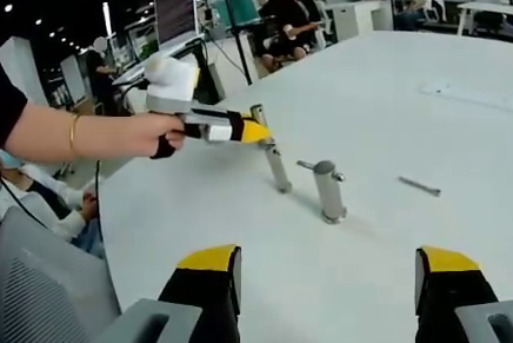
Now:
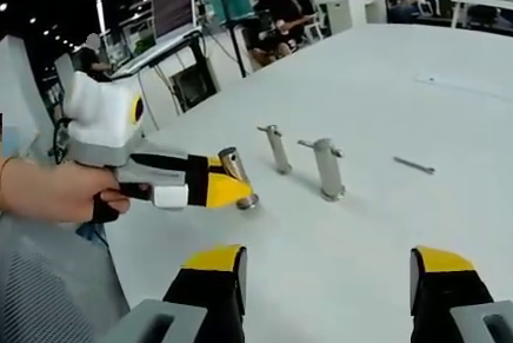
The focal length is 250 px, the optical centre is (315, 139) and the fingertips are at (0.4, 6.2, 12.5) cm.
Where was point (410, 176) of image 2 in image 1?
[415, 197]
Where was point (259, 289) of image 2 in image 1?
[256, 293]
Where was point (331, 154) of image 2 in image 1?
[331, 178]
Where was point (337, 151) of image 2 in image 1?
[338, 175]
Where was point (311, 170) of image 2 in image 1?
[311, 190]
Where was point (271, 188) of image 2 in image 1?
[270, 206]
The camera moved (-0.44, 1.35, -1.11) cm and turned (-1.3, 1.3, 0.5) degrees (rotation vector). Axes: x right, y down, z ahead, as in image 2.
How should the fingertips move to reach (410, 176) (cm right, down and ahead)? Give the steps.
Match in image 1: (415, 197)
Lens distortion: too large to triangulate
Depth by eye ≈ 25.9 cm
Right of the camera ≈ 10.4 cm
Down from the camera ≈ 4.1 cm
Offset = (right, down, depth) − fingertips = (10.4, 4.1, 25.9) − (0.4, 6.2, 12.5) = (10.0, -2.1, 13.4) cm
Would closing now pinch that exact spot? no
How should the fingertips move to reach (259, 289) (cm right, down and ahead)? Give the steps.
Match in image 1: (256, 293)
Lens distortion: too large to triangulate
Depth by eye ≈ 18.2 cm
Right of the camera ≈ -4.8 cm
Down from the camera ≈ 12.8 cm
Offset = (right, down, depth) − fingertips = (-4.8, 12.8, 18.2) − (0.4, 6.2, 12.5) = (-5.2, 6.6, 5.7) cm
Would closing now pinch that exact spot? no
